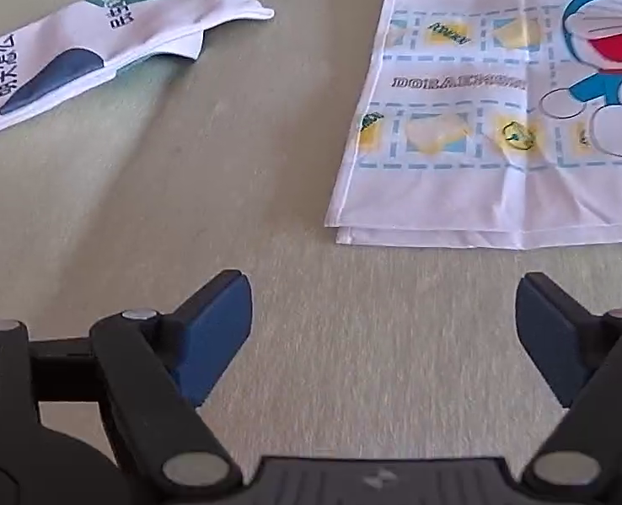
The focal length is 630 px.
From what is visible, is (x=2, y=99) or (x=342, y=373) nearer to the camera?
(x=342, y=373)

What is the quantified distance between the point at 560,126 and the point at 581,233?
0.082 metres

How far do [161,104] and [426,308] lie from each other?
0.890ft

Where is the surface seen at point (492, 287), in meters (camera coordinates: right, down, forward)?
(0.094, 0.020, 0.319)

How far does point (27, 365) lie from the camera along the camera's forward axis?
87 millimetres

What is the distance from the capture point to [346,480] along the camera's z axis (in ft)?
0.215

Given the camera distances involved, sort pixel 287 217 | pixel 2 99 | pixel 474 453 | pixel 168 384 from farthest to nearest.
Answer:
pixel 2 99 > pixel 287 217 > pixel 474 453 > pixel 168 384

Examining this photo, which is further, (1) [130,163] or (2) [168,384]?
(1) [130,163]

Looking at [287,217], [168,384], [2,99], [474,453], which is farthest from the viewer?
[2,99]

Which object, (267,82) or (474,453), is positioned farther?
(267,82)

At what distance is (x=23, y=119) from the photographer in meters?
0.489

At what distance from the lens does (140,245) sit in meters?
0.379

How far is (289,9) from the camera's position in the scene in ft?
1.672

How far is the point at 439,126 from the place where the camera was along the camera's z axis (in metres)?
0.366

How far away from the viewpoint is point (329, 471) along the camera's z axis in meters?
0.067

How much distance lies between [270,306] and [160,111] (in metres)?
0.207

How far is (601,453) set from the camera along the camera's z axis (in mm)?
64

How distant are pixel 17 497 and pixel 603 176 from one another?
1.069 feet

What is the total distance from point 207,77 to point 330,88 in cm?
10.8

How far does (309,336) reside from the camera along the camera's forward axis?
0.324 metres

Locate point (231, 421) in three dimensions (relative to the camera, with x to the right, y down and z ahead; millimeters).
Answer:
(-41, 86, 308)

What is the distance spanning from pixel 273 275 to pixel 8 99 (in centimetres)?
31.6

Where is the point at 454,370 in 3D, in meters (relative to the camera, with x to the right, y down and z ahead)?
(0.069, 0.059, 0.299)
